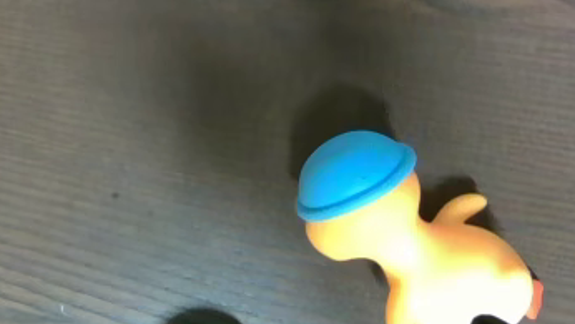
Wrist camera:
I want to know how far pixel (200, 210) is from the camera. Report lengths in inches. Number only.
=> 10.5
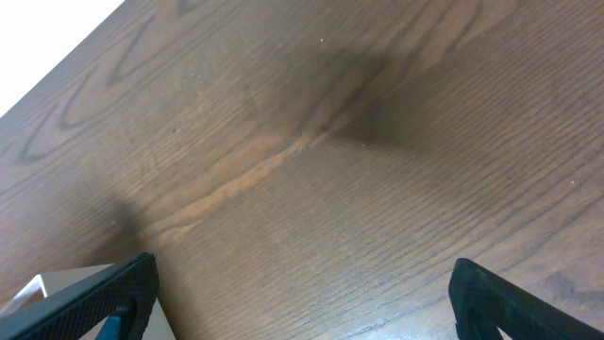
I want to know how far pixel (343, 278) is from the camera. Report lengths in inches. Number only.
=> 10.3
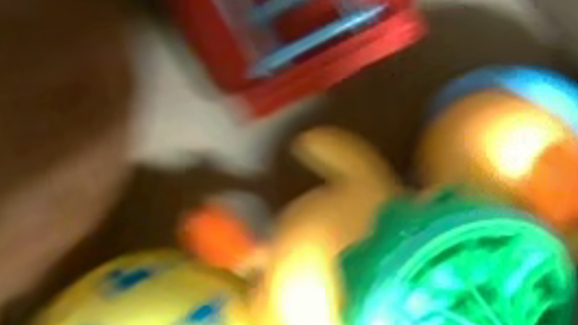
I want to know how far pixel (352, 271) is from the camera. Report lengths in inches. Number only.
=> 6.4
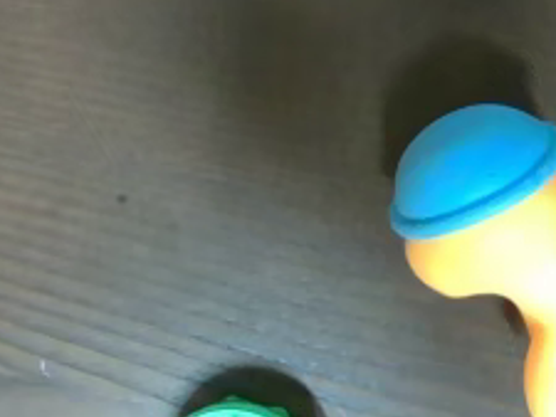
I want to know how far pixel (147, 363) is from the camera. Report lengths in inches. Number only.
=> 10.6
